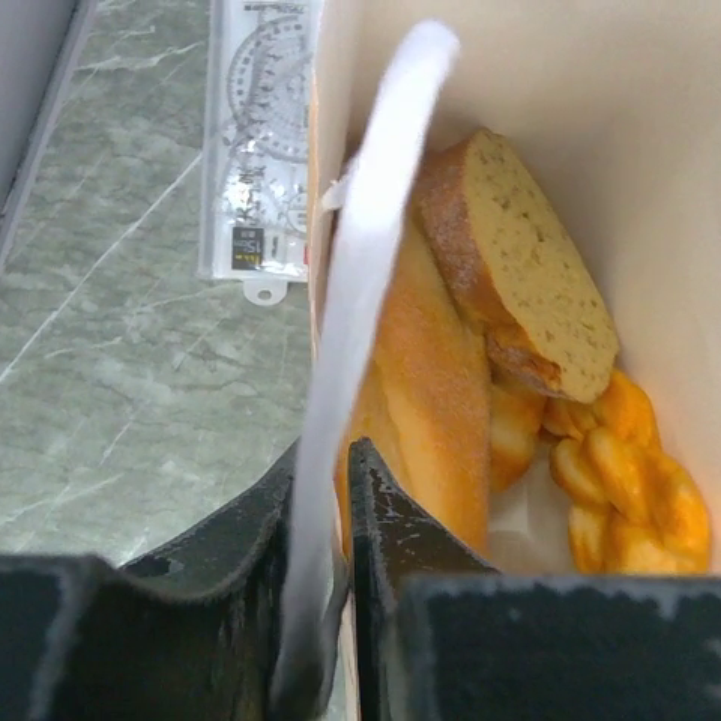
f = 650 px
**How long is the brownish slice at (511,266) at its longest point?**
0.111 m

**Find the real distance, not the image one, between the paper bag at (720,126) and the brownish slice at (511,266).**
0.077 m

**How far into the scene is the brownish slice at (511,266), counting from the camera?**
0.233 m

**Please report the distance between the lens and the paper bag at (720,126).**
0.201 m

